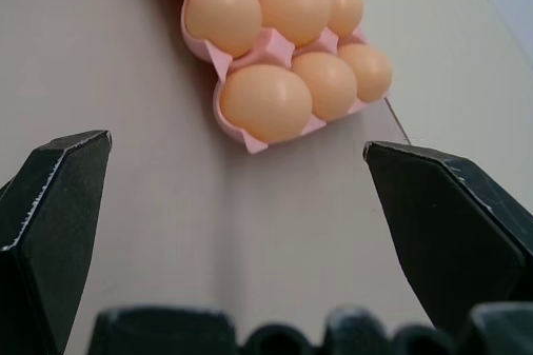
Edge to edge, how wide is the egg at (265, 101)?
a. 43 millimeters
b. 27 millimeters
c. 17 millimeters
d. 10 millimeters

a

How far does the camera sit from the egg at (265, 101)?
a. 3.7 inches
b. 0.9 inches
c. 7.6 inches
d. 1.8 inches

c

